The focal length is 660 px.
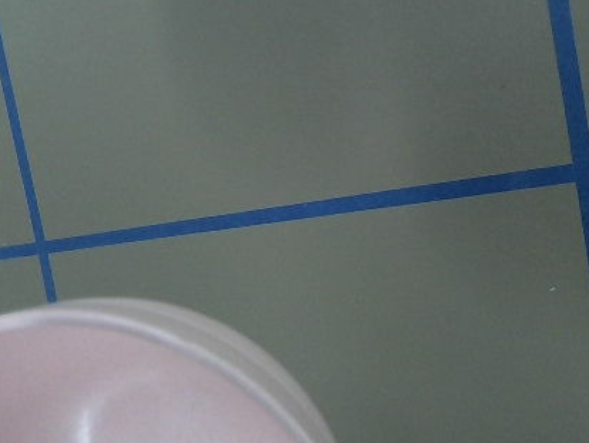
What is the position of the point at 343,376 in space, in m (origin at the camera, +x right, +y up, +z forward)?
(0.031, -0.098, 0.421)

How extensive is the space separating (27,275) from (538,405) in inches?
15.17

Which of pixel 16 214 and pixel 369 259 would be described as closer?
pixel 369 259

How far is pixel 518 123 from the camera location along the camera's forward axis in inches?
13.86

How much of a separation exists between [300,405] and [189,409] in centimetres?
3.8

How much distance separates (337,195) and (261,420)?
22.4cm

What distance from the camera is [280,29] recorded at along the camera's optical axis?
0.40 meters

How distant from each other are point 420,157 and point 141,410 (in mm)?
231

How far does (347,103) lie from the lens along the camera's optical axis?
39.1 cm

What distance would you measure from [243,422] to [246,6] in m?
0.29

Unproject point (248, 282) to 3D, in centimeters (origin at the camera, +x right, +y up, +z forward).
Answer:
(-3.1, -4.1, 44.0)

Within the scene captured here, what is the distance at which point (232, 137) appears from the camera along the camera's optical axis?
427 millimetres

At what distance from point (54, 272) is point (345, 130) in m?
0.26

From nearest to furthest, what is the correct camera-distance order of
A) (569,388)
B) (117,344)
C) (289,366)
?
(117,344)
(569,388)
(289,366)

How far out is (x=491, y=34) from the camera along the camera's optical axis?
0.35 m

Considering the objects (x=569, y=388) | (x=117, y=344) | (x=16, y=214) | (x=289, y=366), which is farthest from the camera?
(x=16, y=214)

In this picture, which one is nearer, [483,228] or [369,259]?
[483,228]

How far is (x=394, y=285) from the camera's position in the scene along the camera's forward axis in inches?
15.62

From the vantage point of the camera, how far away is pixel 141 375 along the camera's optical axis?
201mm

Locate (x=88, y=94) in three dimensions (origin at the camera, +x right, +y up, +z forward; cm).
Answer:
(-14.9, 9.2, 47.2)

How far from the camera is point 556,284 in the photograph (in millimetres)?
357

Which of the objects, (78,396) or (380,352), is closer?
(78,396)

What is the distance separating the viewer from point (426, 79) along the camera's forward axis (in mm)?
369
